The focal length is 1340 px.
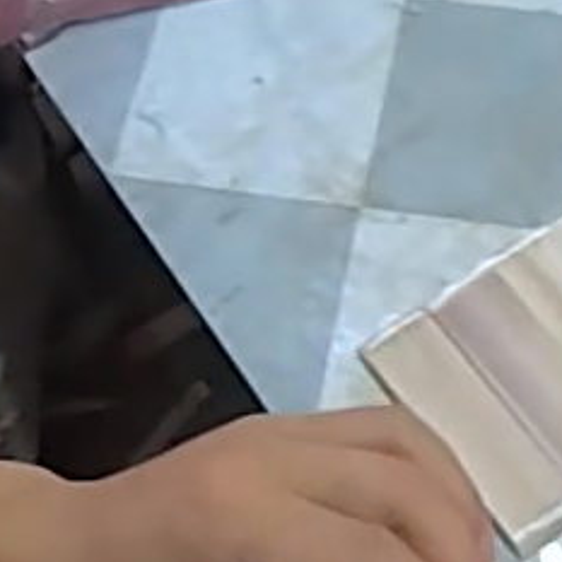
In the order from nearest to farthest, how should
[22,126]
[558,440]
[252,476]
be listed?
1. [252,476]
2. [558,440]
3. [22,126]

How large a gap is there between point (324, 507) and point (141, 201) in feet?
0.677

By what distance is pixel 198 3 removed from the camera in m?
0.585

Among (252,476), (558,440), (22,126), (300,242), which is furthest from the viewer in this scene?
(22,126)

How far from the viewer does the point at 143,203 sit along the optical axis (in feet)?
1.802

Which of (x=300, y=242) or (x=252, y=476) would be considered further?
(x=300, y=242)

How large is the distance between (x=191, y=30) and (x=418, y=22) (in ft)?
0.321

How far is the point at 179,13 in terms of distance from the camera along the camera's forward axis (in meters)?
0.582

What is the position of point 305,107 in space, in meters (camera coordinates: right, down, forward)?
(0.010, -0.072, 0.556)

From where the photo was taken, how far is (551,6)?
0.565 metres

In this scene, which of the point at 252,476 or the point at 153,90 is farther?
the point at 153,90

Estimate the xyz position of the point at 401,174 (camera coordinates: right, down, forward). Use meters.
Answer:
(0.048, -0.043, 0.537)

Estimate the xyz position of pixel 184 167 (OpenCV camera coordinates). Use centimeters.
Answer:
(-3.9, -4.7, 55.5)

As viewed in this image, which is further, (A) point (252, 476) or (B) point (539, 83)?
(B) point (539, 83)

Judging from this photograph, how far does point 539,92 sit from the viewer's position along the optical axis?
546mm

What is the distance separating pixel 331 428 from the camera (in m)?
0.402

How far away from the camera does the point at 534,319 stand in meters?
0.496

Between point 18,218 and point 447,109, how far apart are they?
54.6cm

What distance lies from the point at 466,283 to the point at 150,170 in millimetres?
142

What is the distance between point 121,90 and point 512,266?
0.183m

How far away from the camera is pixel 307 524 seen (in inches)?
14.73

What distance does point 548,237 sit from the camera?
51.4 centimetres

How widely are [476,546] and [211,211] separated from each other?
0.202m
